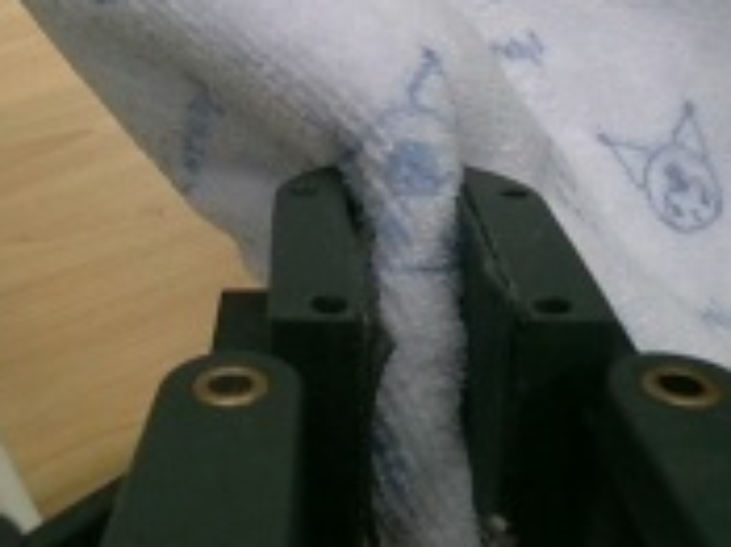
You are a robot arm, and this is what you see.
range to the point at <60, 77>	17 inches
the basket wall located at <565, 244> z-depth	no basket wall in this image
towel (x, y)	<507, 6>
